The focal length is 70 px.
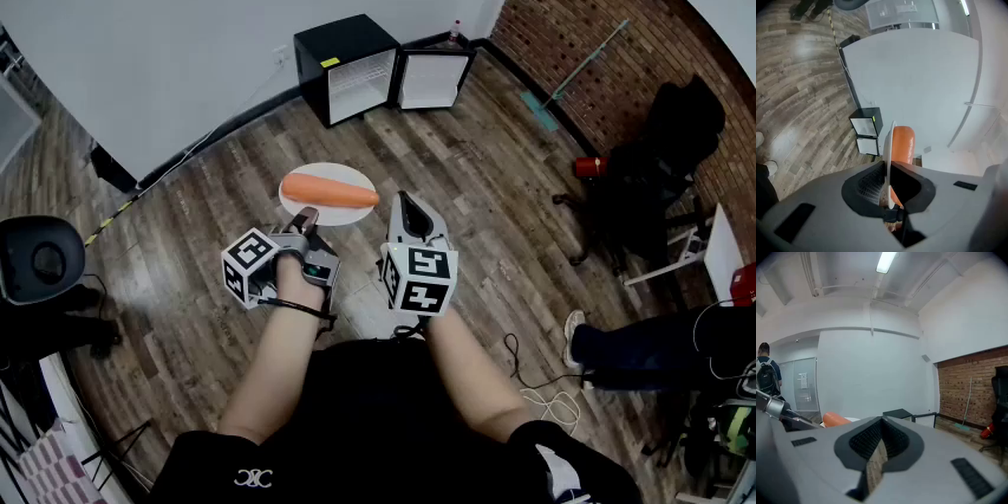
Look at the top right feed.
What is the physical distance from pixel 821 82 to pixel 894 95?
1.04 meters

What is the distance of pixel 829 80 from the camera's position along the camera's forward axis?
0.81 m

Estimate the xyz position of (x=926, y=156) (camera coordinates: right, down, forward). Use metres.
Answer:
(1.140, 0.795, 1.682)

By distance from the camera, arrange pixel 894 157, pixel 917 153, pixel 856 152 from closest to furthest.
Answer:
pixel 894 157 → pixel 856 152 → pixel 917 153

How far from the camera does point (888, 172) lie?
0.322 ft

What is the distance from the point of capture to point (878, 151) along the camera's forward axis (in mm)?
1365

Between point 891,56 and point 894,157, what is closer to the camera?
point 894,157

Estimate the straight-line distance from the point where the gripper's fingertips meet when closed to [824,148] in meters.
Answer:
1.08

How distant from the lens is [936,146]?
1.62 m

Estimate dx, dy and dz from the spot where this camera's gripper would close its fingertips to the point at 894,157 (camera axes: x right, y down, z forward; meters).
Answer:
(0.007, 0.000, 0.006)

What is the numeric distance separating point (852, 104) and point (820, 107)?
0.62 m

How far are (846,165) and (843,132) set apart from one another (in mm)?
609

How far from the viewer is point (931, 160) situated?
1.57 meters

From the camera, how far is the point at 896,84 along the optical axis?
0.99m

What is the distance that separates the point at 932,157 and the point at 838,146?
6.936ft

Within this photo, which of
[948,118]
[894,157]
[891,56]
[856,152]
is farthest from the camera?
[856,152]

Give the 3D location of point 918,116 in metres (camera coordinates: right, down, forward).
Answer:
(0.647, -0.163, 1.242)

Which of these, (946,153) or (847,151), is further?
(946,153)

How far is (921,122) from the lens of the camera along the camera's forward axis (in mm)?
1296

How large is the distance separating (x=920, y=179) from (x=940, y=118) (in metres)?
1.47

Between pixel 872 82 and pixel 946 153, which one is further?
pixel 946 153

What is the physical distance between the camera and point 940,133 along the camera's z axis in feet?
4.37

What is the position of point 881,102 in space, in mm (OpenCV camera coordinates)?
(-14, -412, 1243)

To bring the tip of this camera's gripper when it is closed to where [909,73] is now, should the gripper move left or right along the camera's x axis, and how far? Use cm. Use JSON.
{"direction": "right", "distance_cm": 34.8}

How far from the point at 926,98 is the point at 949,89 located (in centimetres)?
38.1

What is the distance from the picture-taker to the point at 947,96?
2.802 feet

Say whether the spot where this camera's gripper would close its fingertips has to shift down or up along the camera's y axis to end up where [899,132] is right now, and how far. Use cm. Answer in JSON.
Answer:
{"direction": "up", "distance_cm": 4.1}
